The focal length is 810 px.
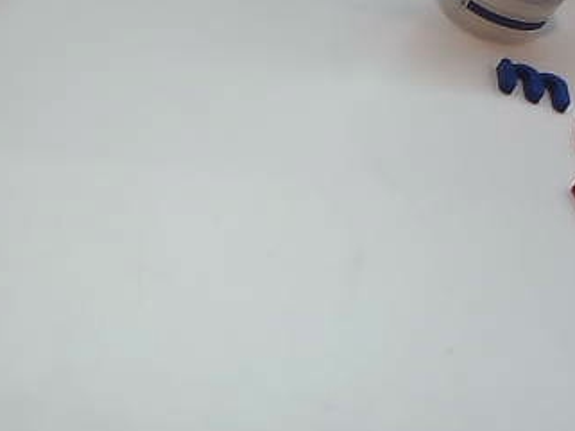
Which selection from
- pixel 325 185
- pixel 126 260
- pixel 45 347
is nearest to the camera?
pixel 45 347

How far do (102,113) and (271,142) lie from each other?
0.065 metres

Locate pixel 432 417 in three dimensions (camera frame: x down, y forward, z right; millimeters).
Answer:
(58, 245, 41)

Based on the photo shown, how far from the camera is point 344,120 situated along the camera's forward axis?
1.107 ft

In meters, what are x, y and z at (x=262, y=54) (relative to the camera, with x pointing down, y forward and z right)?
(-0.070, 0.353, -0.011)

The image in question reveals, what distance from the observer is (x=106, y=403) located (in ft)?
0.688

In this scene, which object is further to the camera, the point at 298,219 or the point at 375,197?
the point at 375,197

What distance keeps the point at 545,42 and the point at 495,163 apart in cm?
13.1

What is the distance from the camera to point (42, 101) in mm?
283

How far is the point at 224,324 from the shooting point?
242 millimetres

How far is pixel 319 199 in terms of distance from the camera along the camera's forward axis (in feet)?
0.974

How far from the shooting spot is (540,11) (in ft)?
1.379

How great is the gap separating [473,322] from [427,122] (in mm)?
108

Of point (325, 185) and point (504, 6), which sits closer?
point (325, 185)

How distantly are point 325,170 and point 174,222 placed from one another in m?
0.072

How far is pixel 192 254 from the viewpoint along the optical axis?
25.7 cm

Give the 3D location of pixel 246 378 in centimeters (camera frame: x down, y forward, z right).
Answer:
(4.6, 23.1, -1.2)

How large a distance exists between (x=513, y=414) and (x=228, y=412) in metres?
0.090

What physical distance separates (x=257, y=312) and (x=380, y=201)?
0.266 feet

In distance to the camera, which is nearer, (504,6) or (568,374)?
(568,374)

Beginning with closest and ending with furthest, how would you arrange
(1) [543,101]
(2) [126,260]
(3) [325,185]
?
(2) [126,260] → (3) [325,185] → (1) [543,101]

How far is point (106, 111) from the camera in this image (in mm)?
291

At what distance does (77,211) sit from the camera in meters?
0.253
